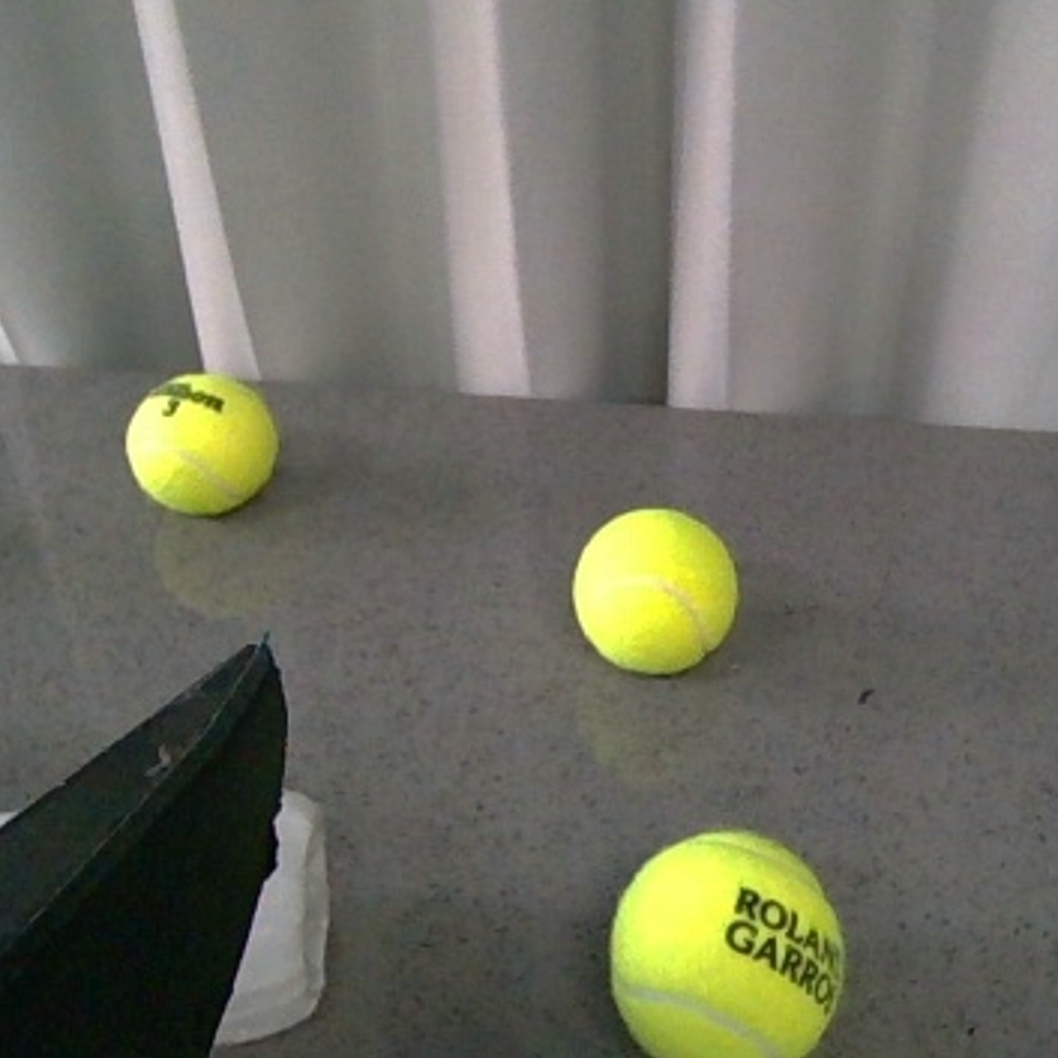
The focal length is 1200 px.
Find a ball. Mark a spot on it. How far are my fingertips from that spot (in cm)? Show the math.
Where the fingertips would meet: pixel (760, 687), depth ~ 10.0 cm
Ball: pixel (729, 945), depth ~ 32.0 cm
Forward = object depth - fingertip depth = 32.0 - 10.0 = 22.0 cm
Right of the fingertips ~ 0.9 cm
Down from the fingertips ~ 11.9 cm
Distance = sqrt(forward**2 + right**2 + down**2) = sqrt(22.0**2 + 0.9**2 + 11.9**2) = 25.0 cm
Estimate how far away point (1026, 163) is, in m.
0.616
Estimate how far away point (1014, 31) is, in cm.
58.9
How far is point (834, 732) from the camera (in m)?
0.475
